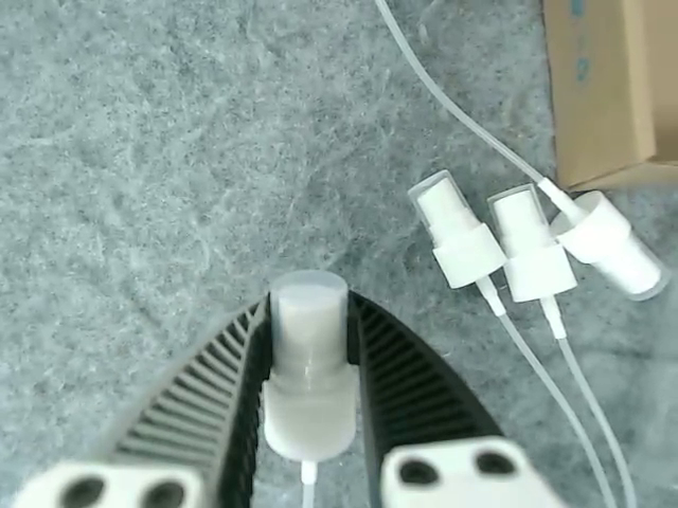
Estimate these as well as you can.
Q1. The point at (353,230) is it farther from camera than the point at (146,410)?
(A) No
(B) Yes
A1. B

Q2. So how far is the point at (131,48) from the point at (381,279)?
(A) 5.5in
(B) 1.8in
(C) 3.2in
A2. A

Q3. Estimate the camera's range to the point at (131,48).
(A) 7.7in
(B) 5.4in
(C) 15.7in
(D) 11.0in
A3. A

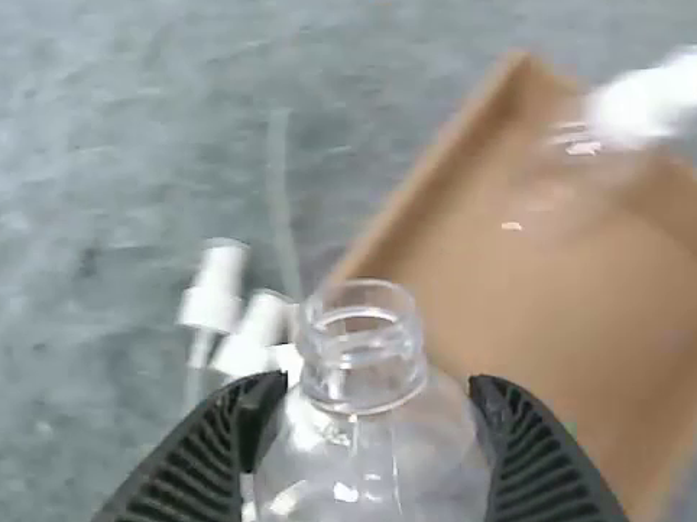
Q4. So how far is the point at (78,10) from the point at (48,321)?
(A) 7.3in
(B) 3.4in
A4. A

Q5. Estimate the camera's range to the point at (522,219).
(A) 22.7in
(B) 15.5in
A5. B

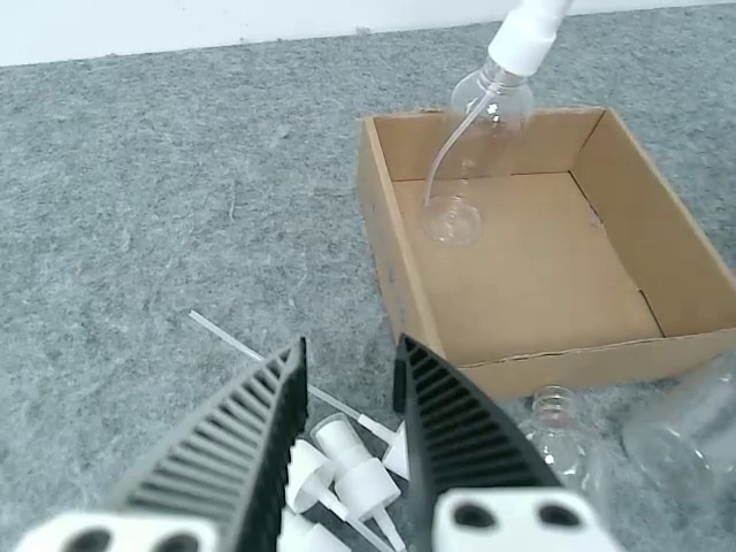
Q6. So how far is the point at (206,273) from the point at (340,232)?
(A) 2.4in
(B) 3.5in
A6. B

Q7. Estimate the camera's range to the point at (98,327).
(A) 11.7in
(B) 3.4in
(C) 6.3in
A7. A

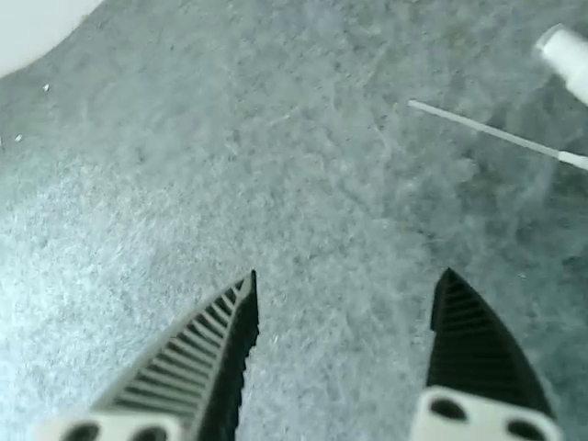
Q8. So how far is the point at (446,254) from the point at (468,273)?
A8. 0.5in

Q9. Estimate the camera's range to the point at (195,371).
(A) 6.8in
(B) 3.5in
(C) 13.4in
A9. B

